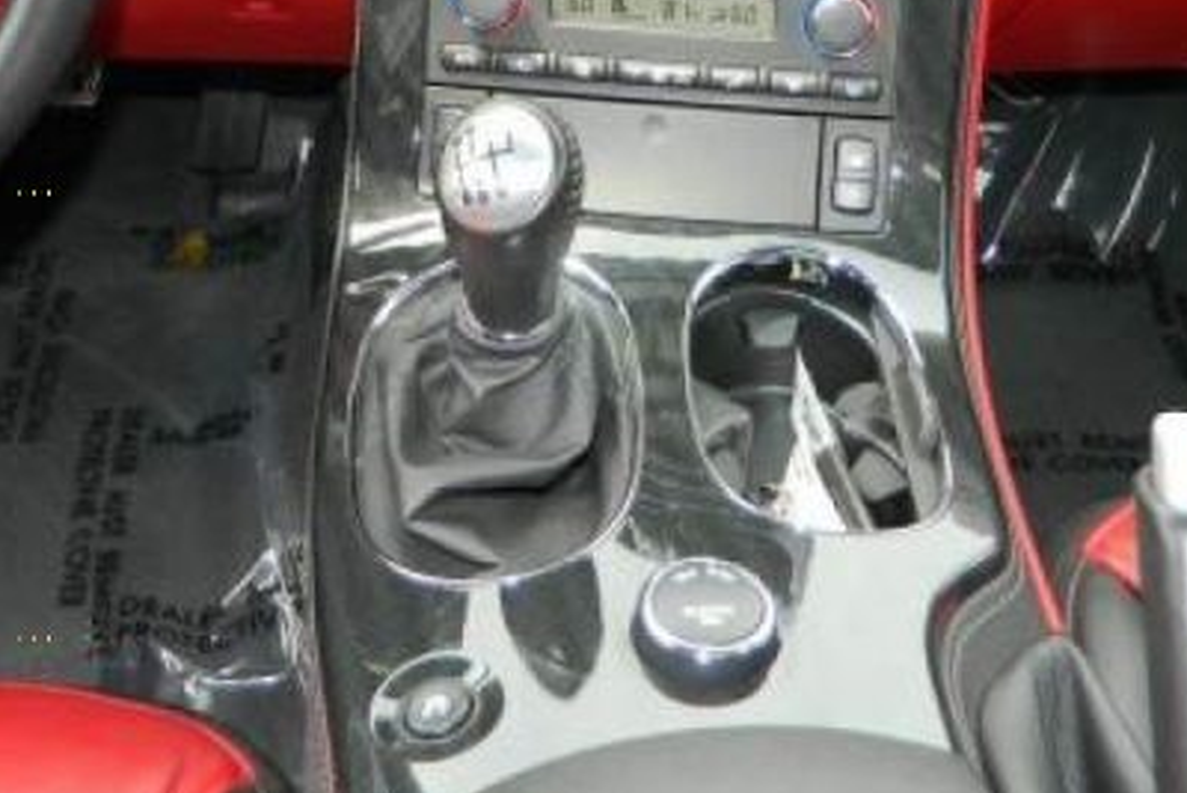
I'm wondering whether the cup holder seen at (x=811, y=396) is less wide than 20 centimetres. yes
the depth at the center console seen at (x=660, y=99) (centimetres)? 120.4 centimetres
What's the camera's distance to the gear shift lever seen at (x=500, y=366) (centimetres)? 109.3 centimetres
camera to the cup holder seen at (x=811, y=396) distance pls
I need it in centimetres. 117.4 centimetres
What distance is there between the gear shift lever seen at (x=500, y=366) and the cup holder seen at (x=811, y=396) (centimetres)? 13.9 centimetres
